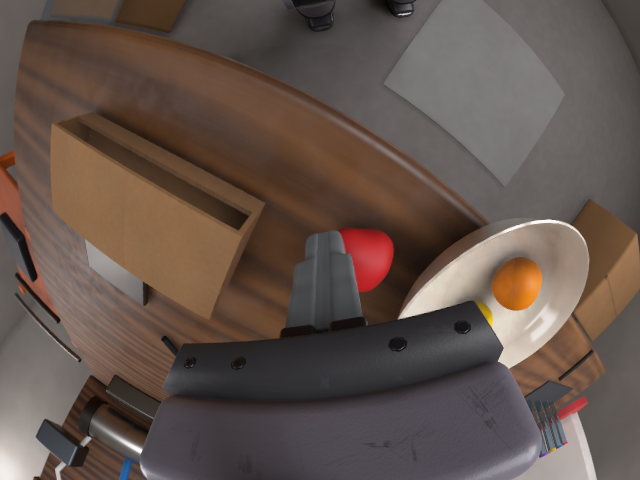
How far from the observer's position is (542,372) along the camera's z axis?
13.16 inches

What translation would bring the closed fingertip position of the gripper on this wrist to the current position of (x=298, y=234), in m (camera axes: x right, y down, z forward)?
(-0.023, -0.012, 0.056)

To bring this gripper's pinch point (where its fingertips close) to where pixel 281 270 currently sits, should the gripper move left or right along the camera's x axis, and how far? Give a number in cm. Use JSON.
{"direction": "left", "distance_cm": 4.1}

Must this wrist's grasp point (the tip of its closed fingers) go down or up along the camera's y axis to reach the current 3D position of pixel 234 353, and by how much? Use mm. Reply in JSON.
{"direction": "down", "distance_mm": 26}

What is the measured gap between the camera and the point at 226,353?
6.5cm

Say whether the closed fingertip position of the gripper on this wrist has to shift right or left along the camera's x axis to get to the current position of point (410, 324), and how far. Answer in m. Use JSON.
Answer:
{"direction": "right", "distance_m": 0.019}

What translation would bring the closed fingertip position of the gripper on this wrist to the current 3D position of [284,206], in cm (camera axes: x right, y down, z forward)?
(-3.3, -3.4, 4.4)

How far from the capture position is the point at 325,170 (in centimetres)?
17.9

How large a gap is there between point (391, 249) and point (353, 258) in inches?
1.19

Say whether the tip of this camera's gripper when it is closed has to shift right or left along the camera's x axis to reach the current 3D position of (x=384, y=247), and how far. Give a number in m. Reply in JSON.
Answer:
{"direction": "right", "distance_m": 0.041}

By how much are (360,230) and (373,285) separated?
4.1cm

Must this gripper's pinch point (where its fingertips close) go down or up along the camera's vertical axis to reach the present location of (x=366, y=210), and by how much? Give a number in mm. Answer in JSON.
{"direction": "up", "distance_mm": 31}

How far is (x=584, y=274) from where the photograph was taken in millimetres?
141

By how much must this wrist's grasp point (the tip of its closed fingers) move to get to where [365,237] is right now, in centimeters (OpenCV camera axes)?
(2.7, -0.9, 2.1)

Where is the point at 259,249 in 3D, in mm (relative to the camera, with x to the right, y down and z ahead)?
(-55, 9, 221)

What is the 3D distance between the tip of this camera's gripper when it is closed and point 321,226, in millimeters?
54

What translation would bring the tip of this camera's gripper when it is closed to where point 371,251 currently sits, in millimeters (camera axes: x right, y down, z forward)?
(31, 1, 17)

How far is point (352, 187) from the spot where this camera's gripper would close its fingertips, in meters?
0.059

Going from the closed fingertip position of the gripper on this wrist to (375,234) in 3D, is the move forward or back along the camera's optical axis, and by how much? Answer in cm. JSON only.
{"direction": "forward", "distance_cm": 2.5}

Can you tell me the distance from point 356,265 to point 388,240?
3.1 centimetres
